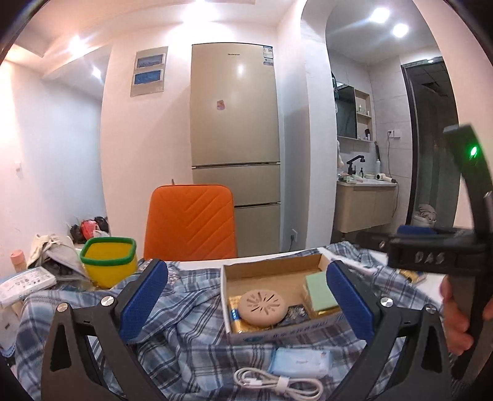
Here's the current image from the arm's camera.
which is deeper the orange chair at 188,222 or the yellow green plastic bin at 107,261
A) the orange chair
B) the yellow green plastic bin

A)

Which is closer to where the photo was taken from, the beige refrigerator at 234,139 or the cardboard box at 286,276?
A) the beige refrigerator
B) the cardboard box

B)

